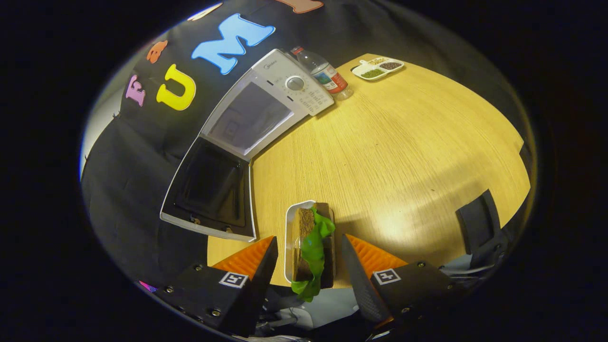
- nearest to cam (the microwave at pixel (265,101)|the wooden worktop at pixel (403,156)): wooden worktop
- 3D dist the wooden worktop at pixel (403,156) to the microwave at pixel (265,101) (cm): 37
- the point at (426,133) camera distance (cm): 19
